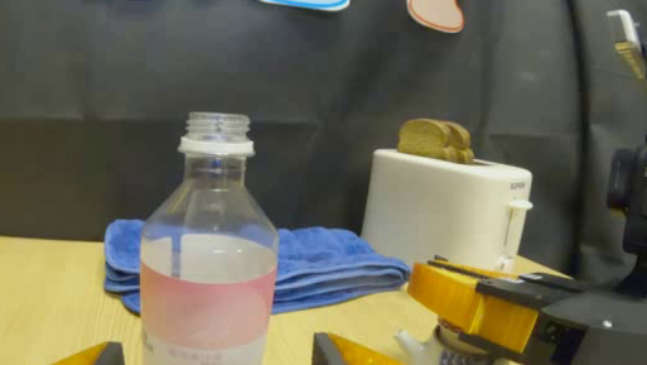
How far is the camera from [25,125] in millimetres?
355

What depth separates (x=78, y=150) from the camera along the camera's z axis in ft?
1.248

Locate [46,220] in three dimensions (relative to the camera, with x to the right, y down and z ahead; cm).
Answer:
(-30.8, 5.2, 37.4)

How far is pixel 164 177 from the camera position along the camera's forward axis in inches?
16.70

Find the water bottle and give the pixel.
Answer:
(207, 303)

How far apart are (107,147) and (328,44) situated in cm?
29.4

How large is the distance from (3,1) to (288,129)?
39.3cm

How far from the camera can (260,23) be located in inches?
17.08

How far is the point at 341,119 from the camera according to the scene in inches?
19.08

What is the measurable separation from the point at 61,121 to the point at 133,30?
0.473 ft

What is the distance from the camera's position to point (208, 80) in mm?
425

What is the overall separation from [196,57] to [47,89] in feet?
0.581

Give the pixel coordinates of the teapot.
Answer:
[455,363]

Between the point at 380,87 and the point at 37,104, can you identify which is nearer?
the point at 37,104

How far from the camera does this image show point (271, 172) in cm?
46.7

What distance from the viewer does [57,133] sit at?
36.9 cm

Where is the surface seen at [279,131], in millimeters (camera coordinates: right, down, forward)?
(-50, -66, 461)
